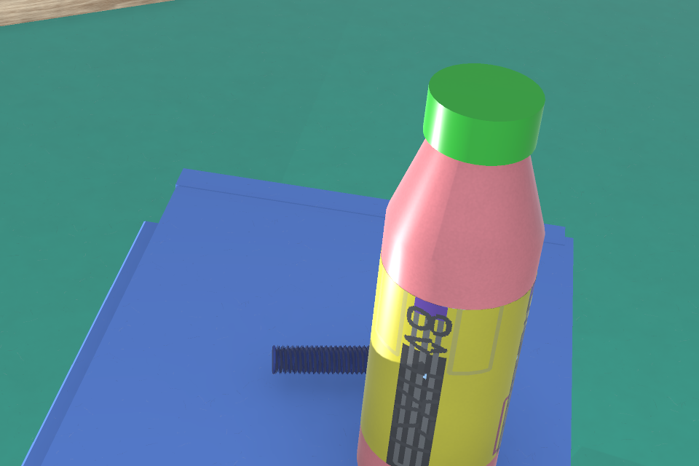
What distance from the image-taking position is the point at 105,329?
18.25 inches

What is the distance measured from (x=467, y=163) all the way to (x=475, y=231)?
1.8 cm

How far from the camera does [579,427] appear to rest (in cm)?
230.3

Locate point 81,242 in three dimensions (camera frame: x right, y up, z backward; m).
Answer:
(-0.555, -0.020, -2.628)

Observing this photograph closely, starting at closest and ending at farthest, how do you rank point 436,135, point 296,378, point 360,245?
point 436,135 < point 296,378 < point 360,245

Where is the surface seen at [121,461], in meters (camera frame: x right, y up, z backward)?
(-0.070, -0.071, -0.392)

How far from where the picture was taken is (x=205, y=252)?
48.2cm

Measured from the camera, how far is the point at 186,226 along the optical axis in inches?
19.48

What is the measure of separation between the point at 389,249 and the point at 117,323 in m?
0.139

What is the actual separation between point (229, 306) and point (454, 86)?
16.2 cm

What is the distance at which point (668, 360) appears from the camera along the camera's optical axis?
8.122ft

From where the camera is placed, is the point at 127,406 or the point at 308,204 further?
the point at 308,204

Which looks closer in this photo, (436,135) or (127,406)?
(436,135)

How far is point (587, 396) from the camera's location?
2.372 metres

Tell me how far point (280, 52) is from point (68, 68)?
0.559 metres

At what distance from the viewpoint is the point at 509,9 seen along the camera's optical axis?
370.9 centimetres

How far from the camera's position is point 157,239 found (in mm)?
486

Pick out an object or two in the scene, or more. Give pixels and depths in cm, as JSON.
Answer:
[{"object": "bottle", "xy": [456, 275], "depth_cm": 33.2}]
